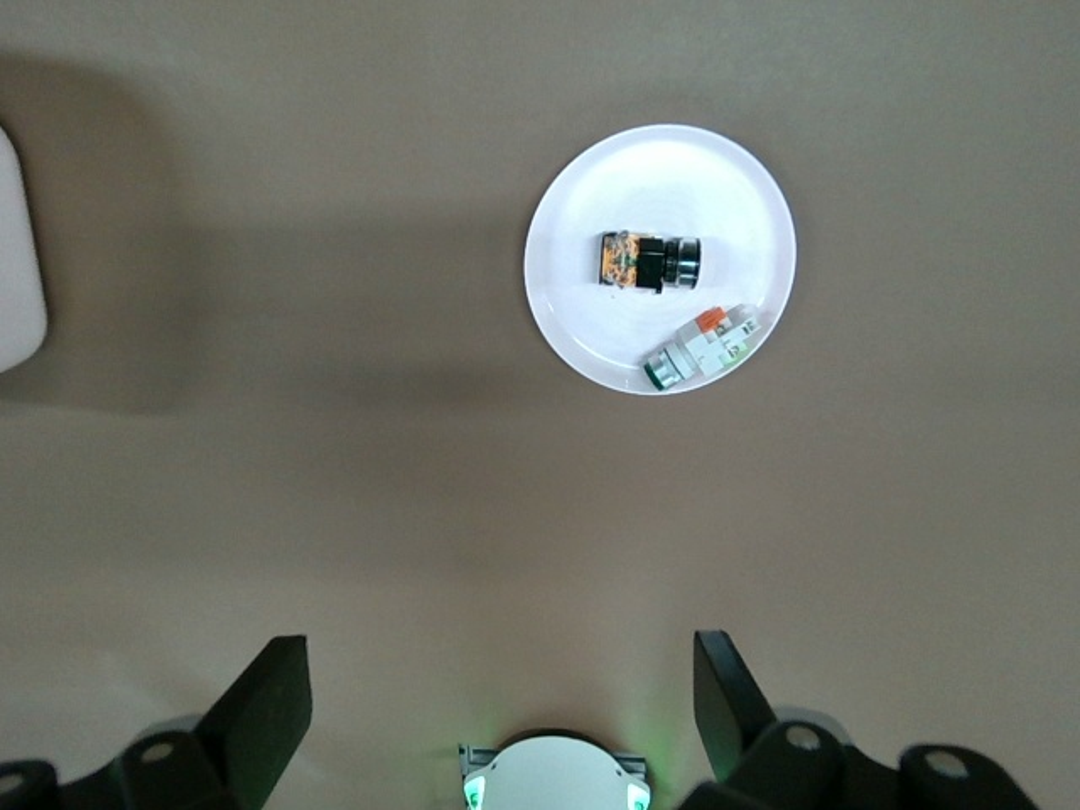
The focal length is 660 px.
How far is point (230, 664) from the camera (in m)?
0.63
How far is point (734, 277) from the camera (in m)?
0.46
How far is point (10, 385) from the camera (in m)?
0.53
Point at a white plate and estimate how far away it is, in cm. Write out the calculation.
Position in the image: (665, 178)
Endpoints: (525, 259), (793, 259)
Apparent size = 793 − 525 = 268 px
Physical size ≈ 18.4 cm
Distance = focal length × physical size / apparent size = 660 × 18.4 / 268 = 45.3 cm
